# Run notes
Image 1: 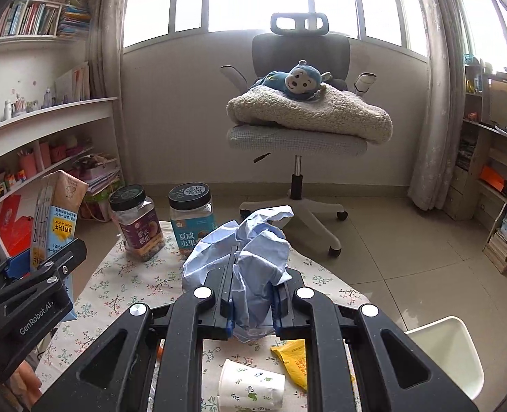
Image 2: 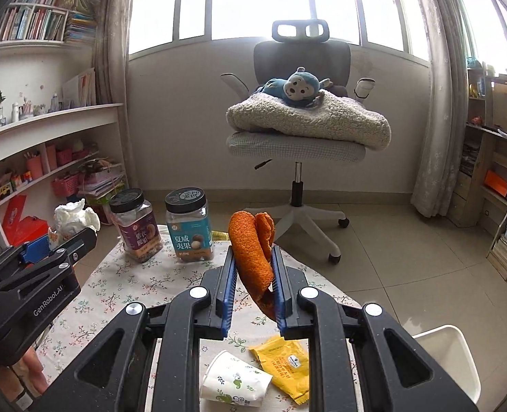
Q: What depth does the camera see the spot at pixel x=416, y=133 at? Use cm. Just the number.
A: 108.3
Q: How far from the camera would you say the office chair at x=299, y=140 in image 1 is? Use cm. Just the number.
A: 60.6
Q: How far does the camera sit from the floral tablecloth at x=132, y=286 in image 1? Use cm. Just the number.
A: 39.3
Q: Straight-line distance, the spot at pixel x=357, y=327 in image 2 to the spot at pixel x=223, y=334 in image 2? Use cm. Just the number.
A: 4.9
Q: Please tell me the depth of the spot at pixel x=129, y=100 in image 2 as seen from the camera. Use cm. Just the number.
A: 112.6
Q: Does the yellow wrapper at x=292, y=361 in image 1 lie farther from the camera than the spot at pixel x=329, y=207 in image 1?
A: No
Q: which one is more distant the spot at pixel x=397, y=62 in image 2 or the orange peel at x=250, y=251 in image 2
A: spot at pixel x=397, y=62 in image 2
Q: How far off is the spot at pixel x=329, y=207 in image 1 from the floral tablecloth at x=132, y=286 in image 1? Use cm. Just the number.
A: 93.7
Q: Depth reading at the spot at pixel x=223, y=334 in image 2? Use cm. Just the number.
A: 6.5
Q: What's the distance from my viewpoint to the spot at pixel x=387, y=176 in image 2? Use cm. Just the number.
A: 124.2
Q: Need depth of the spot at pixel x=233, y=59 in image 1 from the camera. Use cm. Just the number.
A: 100.3
